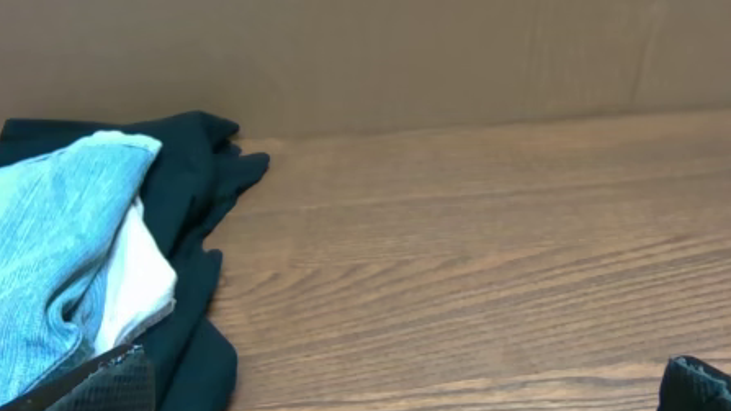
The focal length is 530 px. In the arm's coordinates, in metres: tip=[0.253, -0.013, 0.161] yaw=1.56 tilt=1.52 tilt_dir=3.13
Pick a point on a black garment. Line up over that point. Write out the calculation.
Black garment: at (200, 176)
Spot straight below the gripper: below the image
Gap right in the image ≈ -0.179 m
Gap up in the image ≈ 0.332 m
Image right, in the arm's axes = (cos(yaw), sin(yaw)) = (cos(1.56), sin(1.56)) = (0.011, 1.000)
Image up, in the arm's axes = (-sin(yaw), cos(yaw)) = (-1.000, 0.011)
Move = gap right · image right + gap up · image up = -0.179 · (0.011, 1.000) + 0.332 · (-1.000, 0.011) = (-0.334, -0.175) m
Target = tip + move = (0.253, -0.013) + (-0.334, -0.175) = (-0.081, -0.188) m
Length of the move = √((-0.334)² + (-0.175)²) = 0.377 m
Lined up before the move (within 0.02 m)? 0.377 ≥ 0.02, so no
